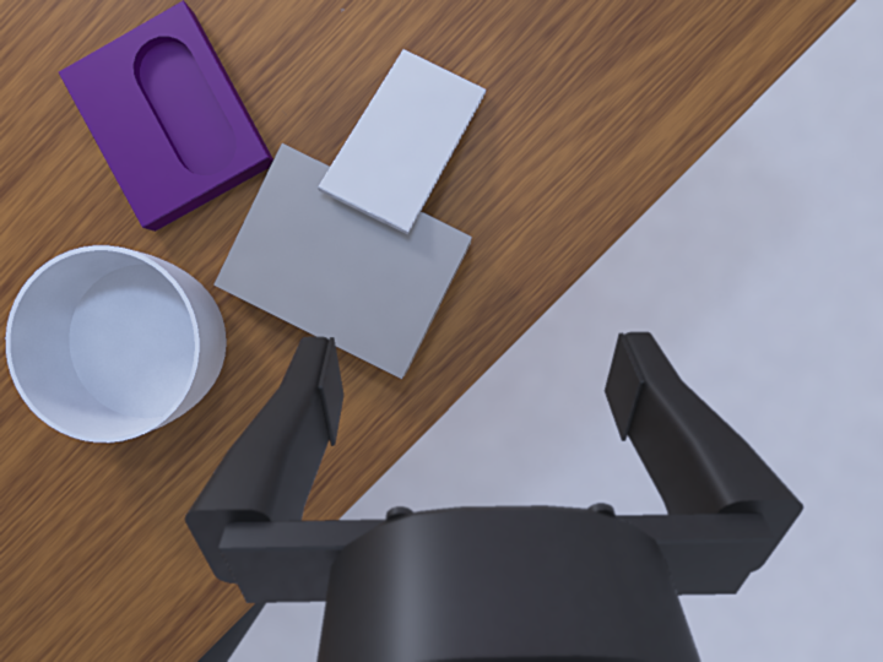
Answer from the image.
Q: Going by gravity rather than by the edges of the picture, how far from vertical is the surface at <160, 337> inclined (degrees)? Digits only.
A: 90
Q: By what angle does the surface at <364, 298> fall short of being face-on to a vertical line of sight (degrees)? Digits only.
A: 0
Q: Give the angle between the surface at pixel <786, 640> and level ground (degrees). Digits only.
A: 0
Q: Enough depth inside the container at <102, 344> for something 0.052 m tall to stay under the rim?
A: No
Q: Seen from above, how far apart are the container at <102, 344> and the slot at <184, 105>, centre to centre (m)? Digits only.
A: 0.121
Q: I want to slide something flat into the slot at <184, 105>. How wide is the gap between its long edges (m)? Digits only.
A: 0.031
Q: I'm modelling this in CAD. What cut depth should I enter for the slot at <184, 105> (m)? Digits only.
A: 0.006
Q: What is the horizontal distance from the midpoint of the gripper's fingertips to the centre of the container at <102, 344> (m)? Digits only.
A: 0.167
